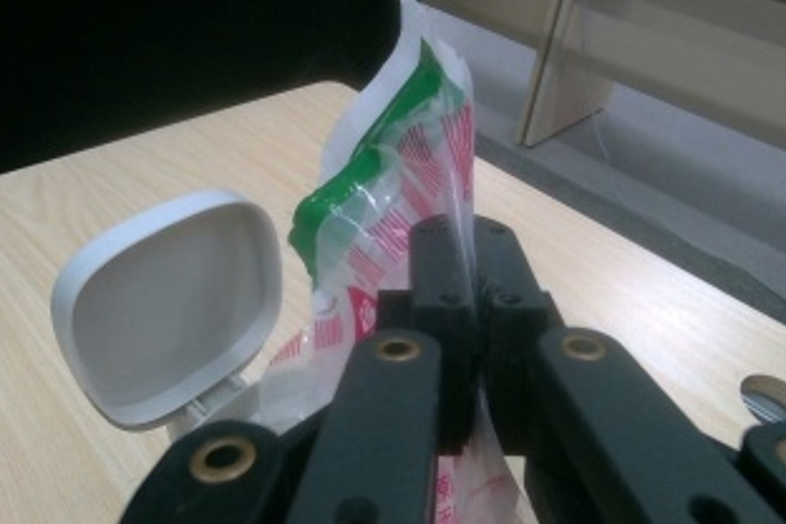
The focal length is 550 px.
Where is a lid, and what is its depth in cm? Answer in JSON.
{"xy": [167, 290], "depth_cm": 17.6}
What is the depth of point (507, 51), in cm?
256.7
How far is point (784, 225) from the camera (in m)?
1.762
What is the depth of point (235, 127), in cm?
55.6
